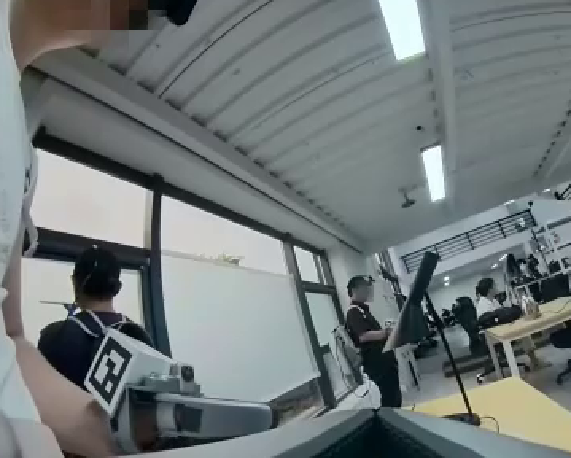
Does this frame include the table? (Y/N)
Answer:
Y
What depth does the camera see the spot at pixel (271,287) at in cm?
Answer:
259
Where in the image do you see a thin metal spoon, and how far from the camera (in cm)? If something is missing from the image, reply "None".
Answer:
None
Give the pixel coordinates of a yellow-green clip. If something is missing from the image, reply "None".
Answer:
None
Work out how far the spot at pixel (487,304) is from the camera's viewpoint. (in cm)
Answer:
203
